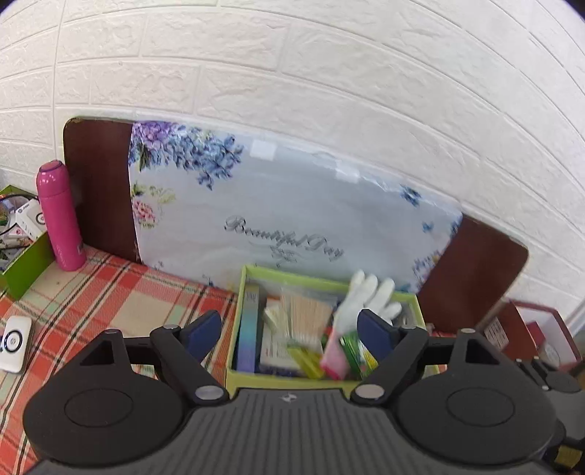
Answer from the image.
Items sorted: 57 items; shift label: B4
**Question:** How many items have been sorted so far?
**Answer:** 57 items

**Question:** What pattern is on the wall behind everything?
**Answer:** The wall has a white brick pattern.

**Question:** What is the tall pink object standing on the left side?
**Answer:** It looks like a pink bottle or flask with a lid.

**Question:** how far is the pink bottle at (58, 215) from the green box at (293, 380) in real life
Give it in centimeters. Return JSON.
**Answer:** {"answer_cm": 43.0}

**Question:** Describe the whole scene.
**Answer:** A green box full of mixed items sits on a patterned surface, in front of a pale floral panel and a white brick-patterned wall. A pink bottle and another green box are on the left, and black gripper parts fill the bottom of the view.

